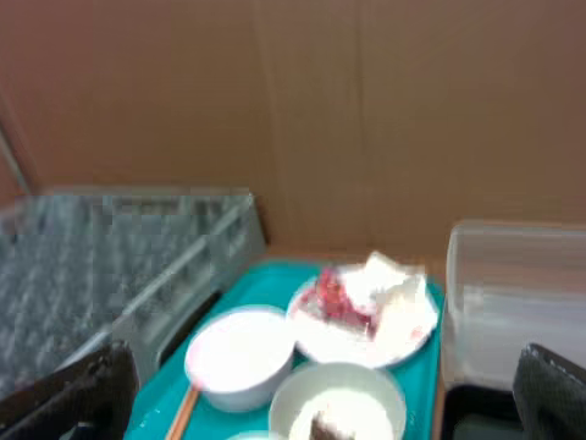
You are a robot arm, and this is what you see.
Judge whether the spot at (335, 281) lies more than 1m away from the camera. Nope
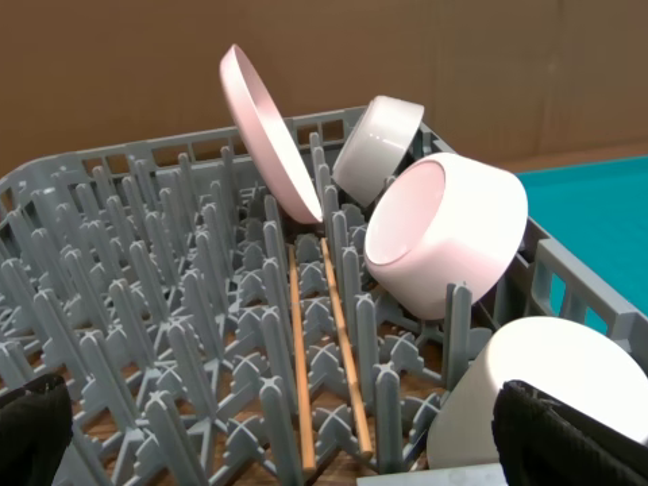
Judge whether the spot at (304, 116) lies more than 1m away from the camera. Nope
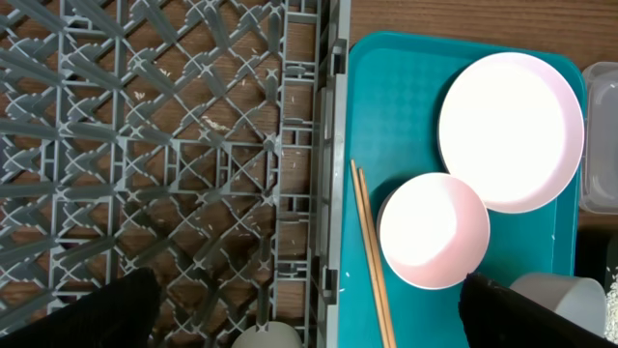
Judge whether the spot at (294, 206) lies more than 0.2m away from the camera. Yep
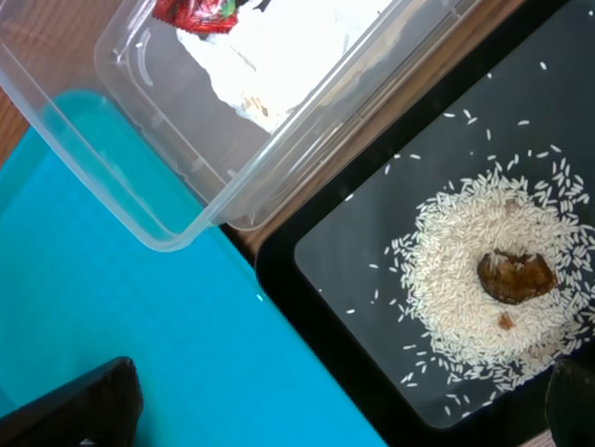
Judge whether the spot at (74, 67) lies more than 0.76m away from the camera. Nope
